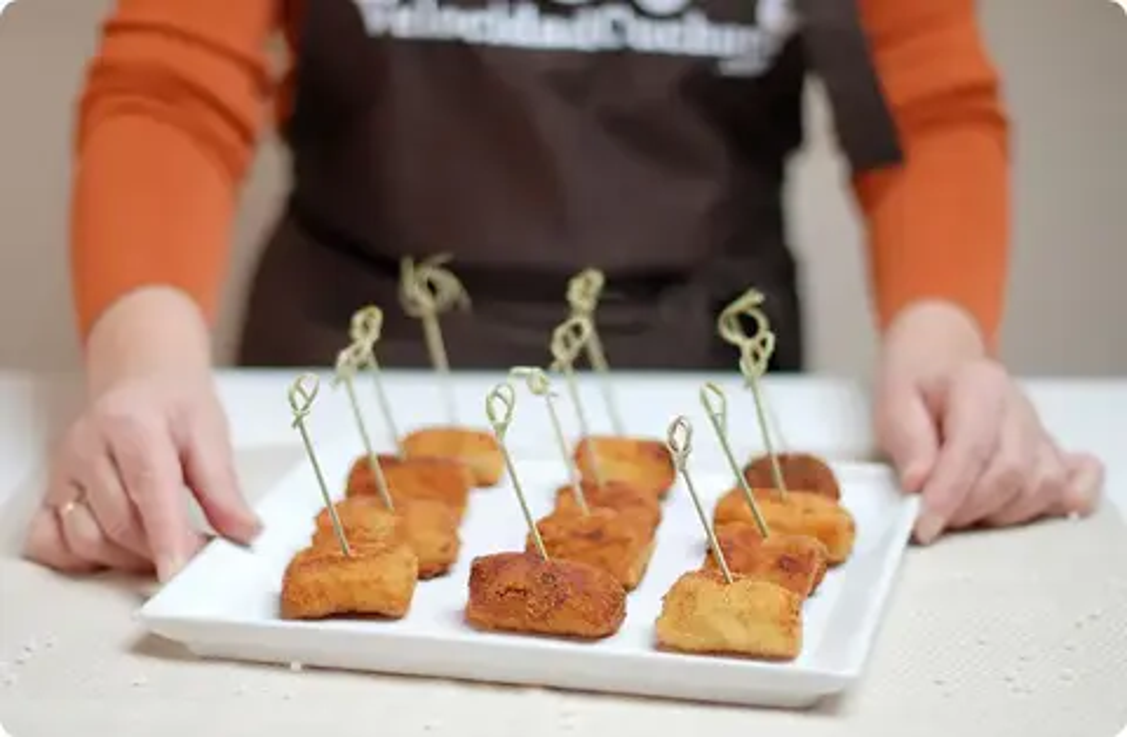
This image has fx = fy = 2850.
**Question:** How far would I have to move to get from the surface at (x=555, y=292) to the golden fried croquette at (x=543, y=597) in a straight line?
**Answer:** Approx. 0.40 m.

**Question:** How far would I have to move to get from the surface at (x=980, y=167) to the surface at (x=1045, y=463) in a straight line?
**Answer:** Approx. 0.22 m.

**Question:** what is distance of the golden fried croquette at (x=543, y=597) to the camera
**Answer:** Approx. 1.08 m.

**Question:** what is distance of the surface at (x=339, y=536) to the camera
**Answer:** Approx. 1.13 m.

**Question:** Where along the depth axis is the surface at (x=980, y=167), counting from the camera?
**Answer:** Approx. 1.41 m.

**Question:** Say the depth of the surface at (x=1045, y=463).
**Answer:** Approx. 1.24 m.

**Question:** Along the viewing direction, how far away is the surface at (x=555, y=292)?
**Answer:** Approx. 1.46 m.

